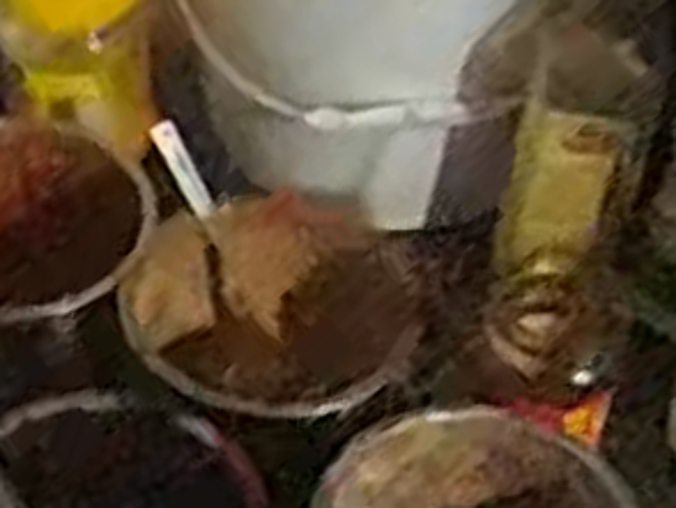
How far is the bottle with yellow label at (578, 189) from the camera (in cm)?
88.0
